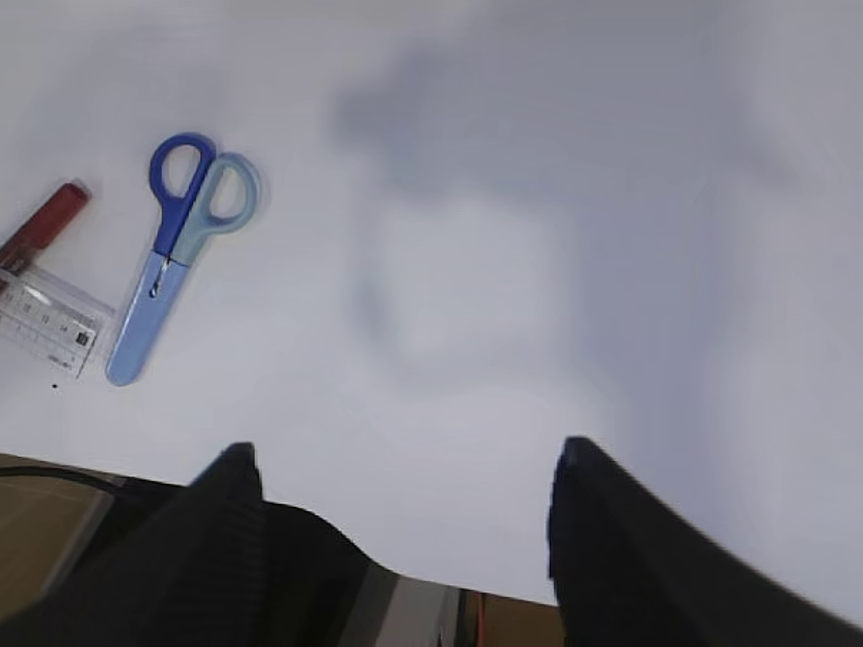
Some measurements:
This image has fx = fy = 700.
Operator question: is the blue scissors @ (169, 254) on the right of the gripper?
No
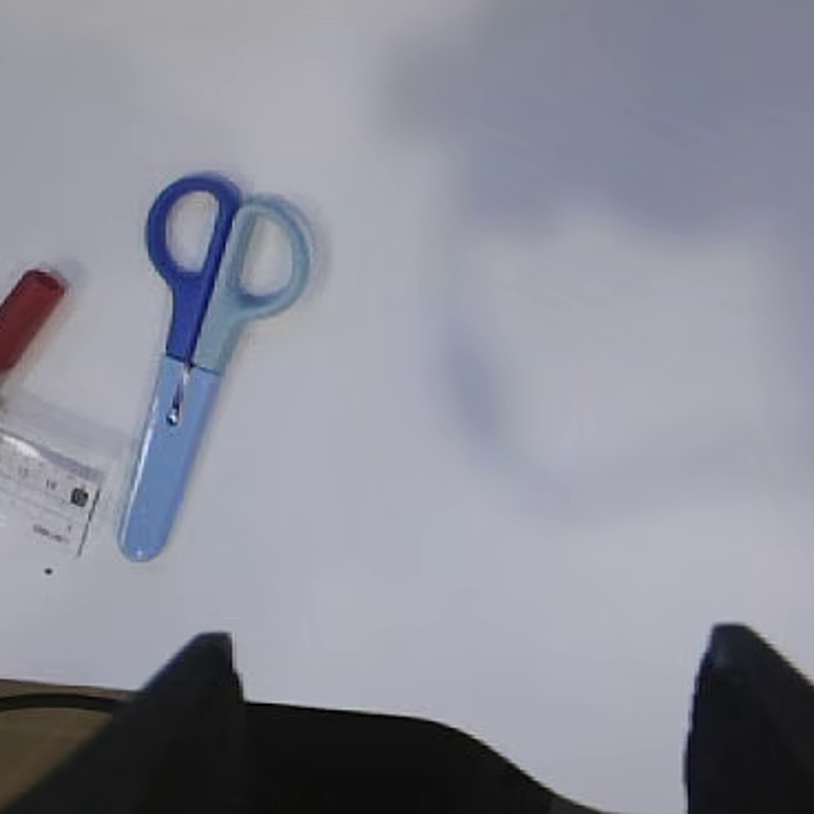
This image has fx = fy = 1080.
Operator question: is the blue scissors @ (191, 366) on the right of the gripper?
No
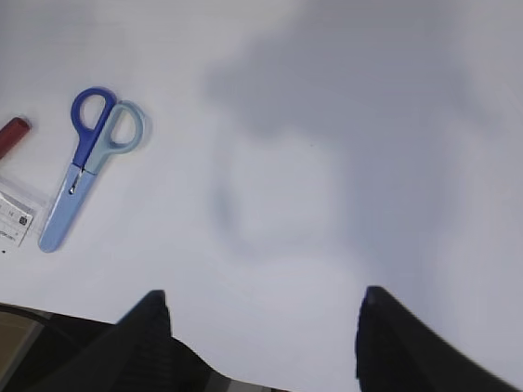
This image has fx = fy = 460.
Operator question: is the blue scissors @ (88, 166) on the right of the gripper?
No
